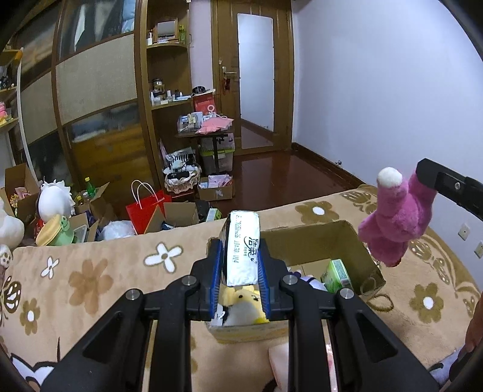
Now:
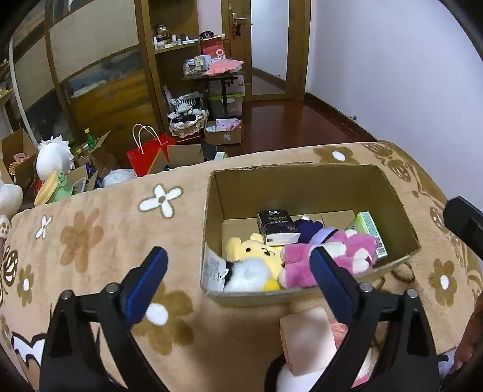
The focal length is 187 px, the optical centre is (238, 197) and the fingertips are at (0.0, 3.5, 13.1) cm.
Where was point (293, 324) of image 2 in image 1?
[277, 351]
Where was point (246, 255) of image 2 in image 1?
[238, 300]
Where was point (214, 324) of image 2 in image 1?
[214, 356]
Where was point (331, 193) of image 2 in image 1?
[306, 248]
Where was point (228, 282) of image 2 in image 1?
[225, 321]
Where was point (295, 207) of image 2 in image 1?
[279, 261]
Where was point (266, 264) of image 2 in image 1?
[255, 307]
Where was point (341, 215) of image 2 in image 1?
[319, 263]
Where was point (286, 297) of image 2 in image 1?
[271, 330]
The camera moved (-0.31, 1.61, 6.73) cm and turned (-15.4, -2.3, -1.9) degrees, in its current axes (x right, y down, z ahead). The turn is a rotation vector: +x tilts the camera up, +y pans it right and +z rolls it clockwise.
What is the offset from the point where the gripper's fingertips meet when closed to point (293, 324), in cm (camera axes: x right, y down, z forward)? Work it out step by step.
In image 1: (277, 351)
Lens distortion: too large to triangulate
Depth by eye ~ 15.9 cm
Right of the camera ~ 5.9 cm
Down from the camera ~ 13.6 cm
Offset = (right, down, depth) - fingertips = (5.9, 13.6, 15.9) - (0.0, 3.5, 13.1) = (5.9, 10.1, 2.8) cm
If I closed now, would that point be between the fingertips? no
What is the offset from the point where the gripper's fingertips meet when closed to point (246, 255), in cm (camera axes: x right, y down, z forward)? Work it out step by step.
In image 1: (238, 300)
Lens distortion: too large to triangulate
Depth by eye ~ 21.0 cm
Right of the camera ~ 0.8 cm
Down from the camera ~ 6.8 cm
Offset = (right, down, depth) - fingertips = (0.8, 6.8, 21.0) - (0.0, 3.5, 13.1) = (0.8, 3.3, 7.9) cm
If I closed now, would that point be between the fingertips? no
